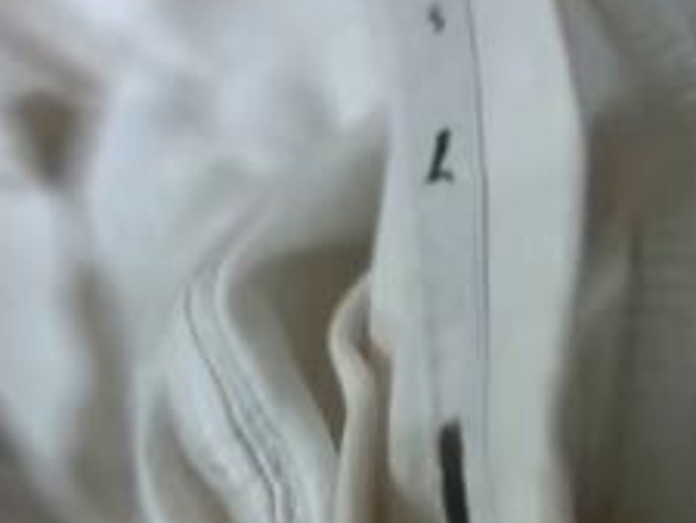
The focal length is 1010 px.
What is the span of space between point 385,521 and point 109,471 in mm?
141

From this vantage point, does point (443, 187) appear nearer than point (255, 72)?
Yes

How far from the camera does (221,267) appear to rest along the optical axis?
7.44 inches

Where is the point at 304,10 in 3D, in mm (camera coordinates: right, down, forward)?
(-7, -44, 188)

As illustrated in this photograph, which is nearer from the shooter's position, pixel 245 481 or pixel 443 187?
pixel 443 187

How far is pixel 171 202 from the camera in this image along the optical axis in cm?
20.2

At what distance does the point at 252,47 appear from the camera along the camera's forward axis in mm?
193

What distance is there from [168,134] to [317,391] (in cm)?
5.9

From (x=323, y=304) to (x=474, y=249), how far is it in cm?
6.4

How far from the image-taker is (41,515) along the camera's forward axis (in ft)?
0.837

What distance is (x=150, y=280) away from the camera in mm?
205

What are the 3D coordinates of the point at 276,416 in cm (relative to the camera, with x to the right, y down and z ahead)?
(-1.2, 2.8, 18.1)

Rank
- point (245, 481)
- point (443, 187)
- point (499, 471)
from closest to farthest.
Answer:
point (499, 471)
point (443, 187)
point (245, 481)

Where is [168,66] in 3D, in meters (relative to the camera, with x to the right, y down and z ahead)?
(-0.033, -0.036, 0.202)

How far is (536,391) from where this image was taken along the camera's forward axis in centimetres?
10.7

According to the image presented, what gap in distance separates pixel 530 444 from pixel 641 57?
74 mm

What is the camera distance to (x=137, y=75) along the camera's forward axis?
0.206 m

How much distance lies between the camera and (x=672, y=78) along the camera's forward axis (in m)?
0.152

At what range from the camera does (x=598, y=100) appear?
0.150 meters

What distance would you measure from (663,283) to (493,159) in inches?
1.26

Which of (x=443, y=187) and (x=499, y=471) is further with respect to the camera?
(x=443, y=187)

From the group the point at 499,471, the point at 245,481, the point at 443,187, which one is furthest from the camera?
the point at 245,481

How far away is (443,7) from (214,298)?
0.066m
